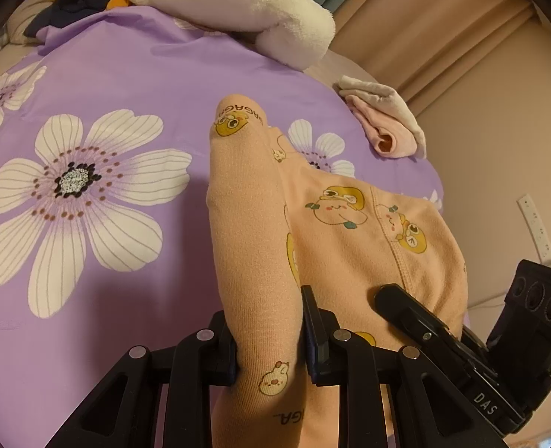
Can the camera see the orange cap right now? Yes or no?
No.
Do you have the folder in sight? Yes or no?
No.
